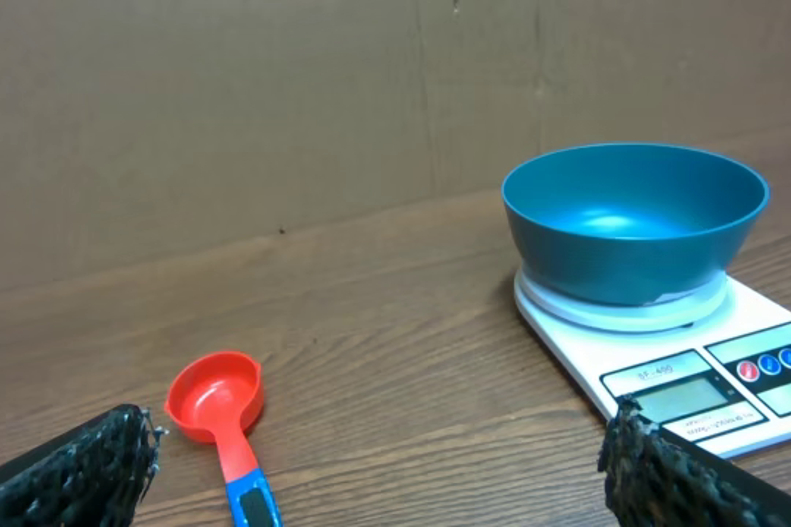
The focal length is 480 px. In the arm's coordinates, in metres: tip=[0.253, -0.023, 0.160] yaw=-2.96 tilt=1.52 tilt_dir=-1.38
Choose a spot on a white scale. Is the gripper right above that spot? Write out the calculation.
White scale: pixel (725, 372)
Where the gripper would land: below the image
Offset right in the image ≈ 0.187 m
Offset up in the image ≈ 0.149 m
Image right, in the arm's axes = (cos(yaw), sin(yaw)) = (cos(-2.96), sin(-2.96)) = (-0.984, -0.181)
Image up, in the arm's axes = (-sin(yaw), cos(yaw)) = (0.181, -0.984)
Move = offset right * image right + offset up * image up = 0.187 * (-0.984, -0.181) + 0.149 * (0.181, -0.984) = (-0.157, -0.180) m
Target = tip + move = (0.253, -0.023) + (-0.157, -0.180) = (0.096, -0.203) m
Length of the move = sqrt((-0.157)^2 + (-0.180)^2) = 0.239 m
Lined up (within 0.02 m)? 0.239 >= 0.02, so no
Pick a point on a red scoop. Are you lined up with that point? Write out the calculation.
Red scoop: pixel (224, 410)
Where the gripper would land: below the image
Offset right in the image ≈ -0.132 m
Offset up in the image ≈ 0.172 m
Image right, in the arm's axes = (cos(yaw), sin(yaw)) = (cos(-2.96), sin(-2.96)) = (-0.984, -0.181)
Image up, in the arm's axes = (-sin(yaw), cos(yaw)) = (0.181, -0.984)
Move = offset right * image right + offset up * image up = -0.132 * (-0.984, -0.181) + 0.172 * (0.181, -0.984) = (0.161, -0.145) m
Target = tip + move = (0.253, -0.023) + (0.161, -0.145) = (0.414, -0.168) m
Length of the move = sqrt(0.161^2 + (-0.145)^2) = 0.217 m
Lined up (within 0.02 m)? 0.217 >= 0.02, so no
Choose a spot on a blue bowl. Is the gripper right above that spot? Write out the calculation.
Blue bowl: pixel (633, 217)
Where the gripper would land: below the image
Offset right in the image ≈ 0.198 m
Offset up in the image ≈ 0.304 m
Image right, in the arm's axes = (cos(yaw), sin(yaw)) = (cos(-2.96), sin(-2.96)) = (-0.984, -0.181)
Image up, in the arm's axes = (-sin(yaw), cos(yaw)) = (0.181, -0.984)
Move = offset right * image right + offset up * image up = 0.198 * (-0.984, -0.181) + 0.304 * (0.181, -0.984) = (-0.140, -0.335) m
Target = tip + move = (0.253, -0.023) + (-0.140, -0.335) = (0.113, -0.358) m
Length of the move = sqrt((-0.140)^2 + (-0.335)^2) = 0.363 m
Lined up (within 0.02 m)? 0.363 >= 0.02, so no
